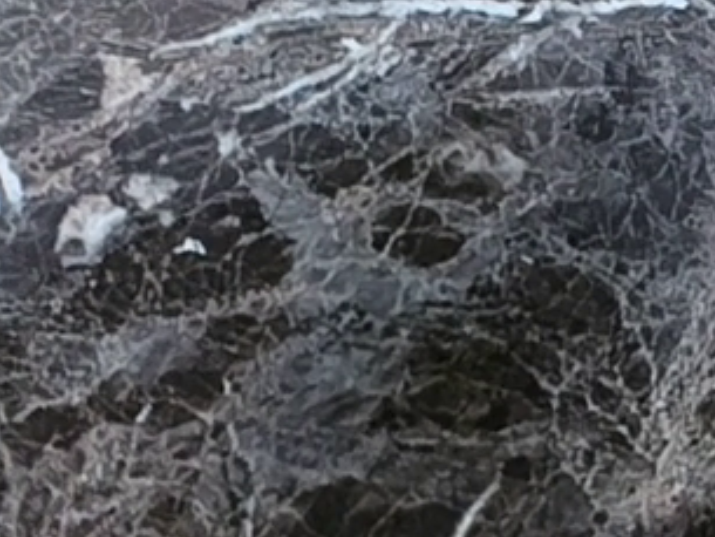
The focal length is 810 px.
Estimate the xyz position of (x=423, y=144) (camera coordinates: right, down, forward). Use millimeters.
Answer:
(15, -28, 181)

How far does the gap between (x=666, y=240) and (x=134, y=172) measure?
4.85 inches

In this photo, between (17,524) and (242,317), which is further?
(242,317)

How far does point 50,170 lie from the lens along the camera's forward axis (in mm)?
166

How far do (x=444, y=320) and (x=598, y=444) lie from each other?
0.138ft

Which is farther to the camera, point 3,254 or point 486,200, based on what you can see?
point 486,200

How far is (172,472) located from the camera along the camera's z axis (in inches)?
5.81

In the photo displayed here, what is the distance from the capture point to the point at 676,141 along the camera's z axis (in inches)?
7.63

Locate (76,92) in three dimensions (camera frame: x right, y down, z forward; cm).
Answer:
(-6.4, -4.0, 17.3)

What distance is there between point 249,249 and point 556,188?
7.2 cm

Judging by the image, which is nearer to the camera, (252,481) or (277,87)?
(252,481)

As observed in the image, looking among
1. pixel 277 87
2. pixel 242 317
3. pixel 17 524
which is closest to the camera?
pixel 17 524

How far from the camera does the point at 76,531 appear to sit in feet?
0.462

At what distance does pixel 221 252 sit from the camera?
16.5cm

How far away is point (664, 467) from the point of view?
16.2cm

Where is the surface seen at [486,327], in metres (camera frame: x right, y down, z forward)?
(0.027, 0.012, 0.167)

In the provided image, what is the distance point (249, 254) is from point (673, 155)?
0.108m

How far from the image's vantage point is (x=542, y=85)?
0.632ft

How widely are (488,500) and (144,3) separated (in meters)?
0.138

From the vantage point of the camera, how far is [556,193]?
0.182 metres

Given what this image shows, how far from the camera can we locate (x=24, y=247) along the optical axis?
15.9cm

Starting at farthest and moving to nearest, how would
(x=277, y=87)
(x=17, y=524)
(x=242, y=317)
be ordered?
(x=277, y=87)
(x=242, y=317)
(x=17, y=524)
